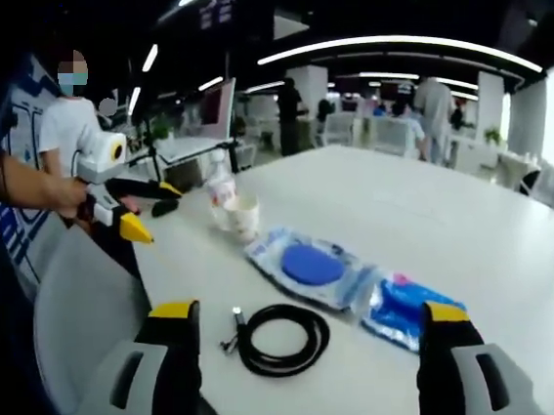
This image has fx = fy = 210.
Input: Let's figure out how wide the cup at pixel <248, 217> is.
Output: 0.060 metres
